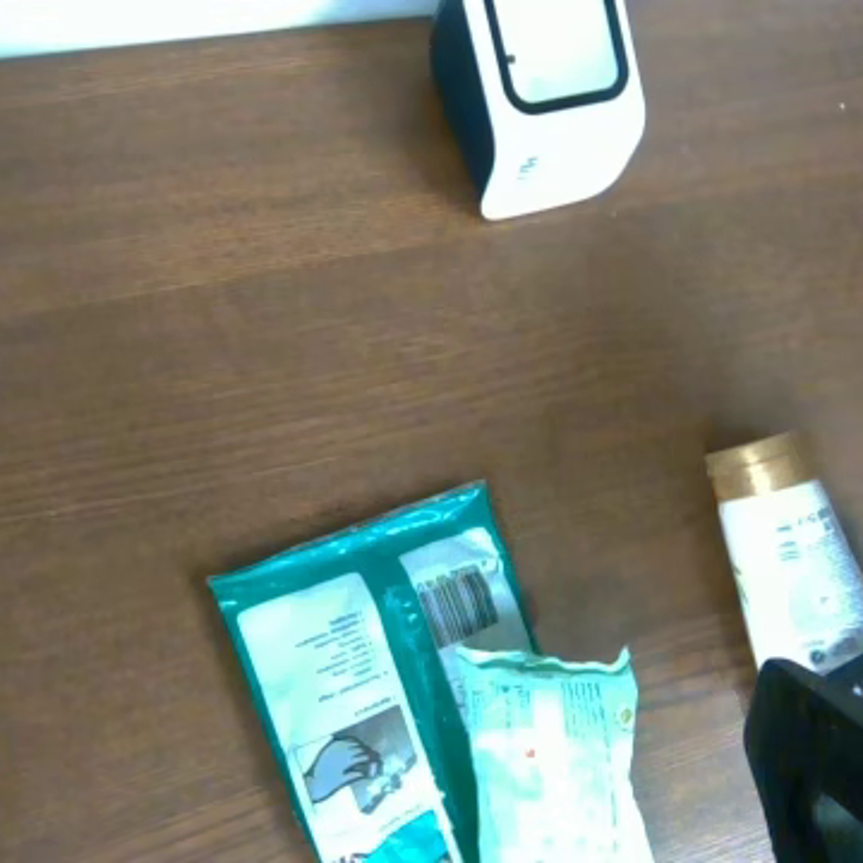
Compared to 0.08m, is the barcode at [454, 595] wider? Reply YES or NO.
NO
